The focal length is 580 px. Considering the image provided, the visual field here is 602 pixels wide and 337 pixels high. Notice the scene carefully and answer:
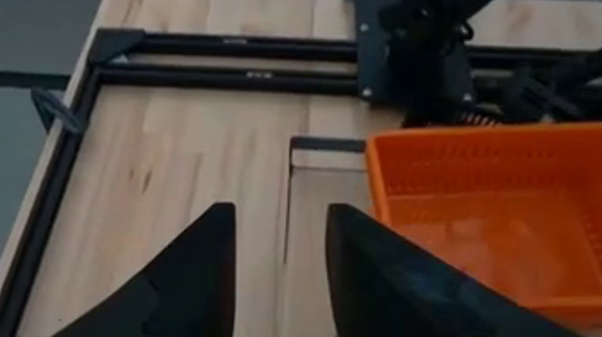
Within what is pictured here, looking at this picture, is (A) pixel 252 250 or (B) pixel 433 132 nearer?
(B) pixel 433 132

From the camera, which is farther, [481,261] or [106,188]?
[106,188]

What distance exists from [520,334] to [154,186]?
21.58 inches

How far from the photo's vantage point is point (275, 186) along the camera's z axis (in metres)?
0.593

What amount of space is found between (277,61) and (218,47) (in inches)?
2.91

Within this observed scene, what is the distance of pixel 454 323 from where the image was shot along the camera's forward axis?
6.7cm

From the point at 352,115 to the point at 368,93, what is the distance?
3.0cm

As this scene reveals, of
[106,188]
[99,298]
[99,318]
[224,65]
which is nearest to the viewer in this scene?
[99,318]

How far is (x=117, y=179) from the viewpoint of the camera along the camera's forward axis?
58.8 centimetres

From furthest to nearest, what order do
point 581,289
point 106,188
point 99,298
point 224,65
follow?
point 224,65 > point 106,188 > point 99,298 > point 581,289

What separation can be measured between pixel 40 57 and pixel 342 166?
69.39 inches

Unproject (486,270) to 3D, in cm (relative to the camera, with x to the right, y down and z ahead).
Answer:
(11.2, 6.1, 37.0)

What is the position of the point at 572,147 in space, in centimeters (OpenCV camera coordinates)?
(17.0, -1.4, 38.4)

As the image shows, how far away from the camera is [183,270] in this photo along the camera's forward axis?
75 millimetres

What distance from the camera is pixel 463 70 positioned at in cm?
66.6

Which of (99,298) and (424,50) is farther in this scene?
(424,50)

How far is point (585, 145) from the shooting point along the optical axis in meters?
0.383

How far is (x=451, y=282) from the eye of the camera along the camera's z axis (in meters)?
0.077

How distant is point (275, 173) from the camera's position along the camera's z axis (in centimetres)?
60.2

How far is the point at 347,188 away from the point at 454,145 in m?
0.082

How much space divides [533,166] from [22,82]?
70.81 inches

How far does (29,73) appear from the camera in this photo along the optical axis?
1.839m

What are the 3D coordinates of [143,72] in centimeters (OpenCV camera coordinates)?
(-18.5, -11.4, 66.1)
